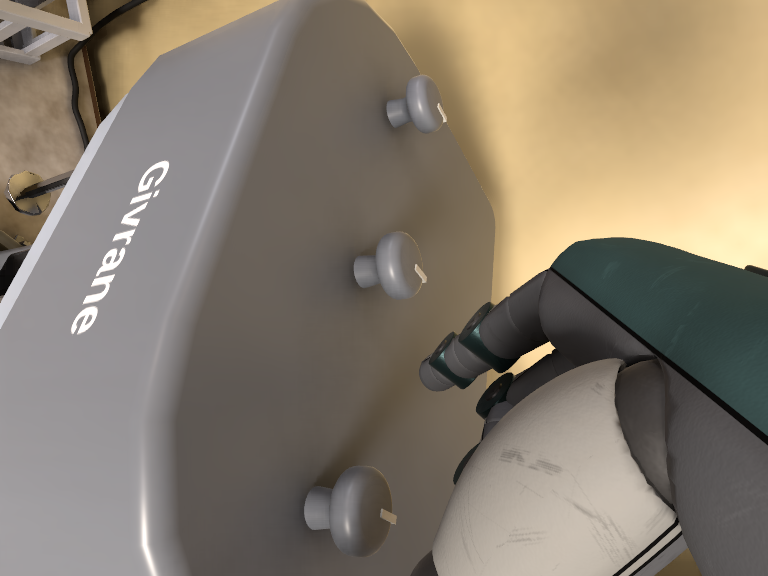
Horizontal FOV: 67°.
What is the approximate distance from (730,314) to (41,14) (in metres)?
0.62

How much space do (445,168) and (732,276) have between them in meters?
0.25

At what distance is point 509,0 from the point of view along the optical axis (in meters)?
0.47

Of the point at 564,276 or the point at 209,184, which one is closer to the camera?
the point at 564,276

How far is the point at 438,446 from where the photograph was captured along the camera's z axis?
27.3 cm

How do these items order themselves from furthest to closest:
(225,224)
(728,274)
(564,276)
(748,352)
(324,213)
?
(324,213) > (225,224) > (564,276) > (728,274) > (748,352)

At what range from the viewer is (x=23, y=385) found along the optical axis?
0.17 m

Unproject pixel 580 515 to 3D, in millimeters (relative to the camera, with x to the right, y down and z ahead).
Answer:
(26, 31, 78)

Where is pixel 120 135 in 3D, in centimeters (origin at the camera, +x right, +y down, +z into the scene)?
(-10.2, -5.9, 22.3)

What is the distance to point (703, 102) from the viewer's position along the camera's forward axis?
41.8cm

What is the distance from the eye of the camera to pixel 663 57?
426 mm

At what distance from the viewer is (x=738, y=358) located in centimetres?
6.7

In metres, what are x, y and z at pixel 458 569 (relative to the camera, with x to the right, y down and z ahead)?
(0.011, 0.043, 0.089)

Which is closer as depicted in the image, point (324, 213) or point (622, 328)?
point (622, 328)

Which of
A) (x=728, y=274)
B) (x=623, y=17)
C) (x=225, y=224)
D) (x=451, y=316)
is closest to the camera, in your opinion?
(x=728, y=274)

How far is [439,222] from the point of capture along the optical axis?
31.2 centimetres

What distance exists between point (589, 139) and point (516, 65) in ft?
0.28

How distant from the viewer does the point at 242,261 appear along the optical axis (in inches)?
6.70

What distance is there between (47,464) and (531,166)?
1.367 feet

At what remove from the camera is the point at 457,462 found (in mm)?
290

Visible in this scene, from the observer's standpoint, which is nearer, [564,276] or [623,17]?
[564,276]

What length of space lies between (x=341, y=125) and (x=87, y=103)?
0.56 meters

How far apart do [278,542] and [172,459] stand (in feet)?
0.16
